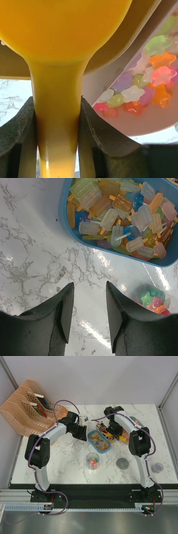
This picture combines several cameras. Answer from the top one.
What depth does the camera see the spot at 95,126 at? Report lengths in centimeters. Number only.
9.5
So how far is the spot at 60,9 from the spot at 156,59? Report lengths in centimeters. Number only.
12.7
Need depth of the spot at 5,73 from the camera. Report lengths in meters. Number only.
0.122
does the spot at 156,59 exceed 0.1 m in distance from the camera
yes
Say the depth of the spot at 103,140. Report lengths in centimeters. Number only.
8.1
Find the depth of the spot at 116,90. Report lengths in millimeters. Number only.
217
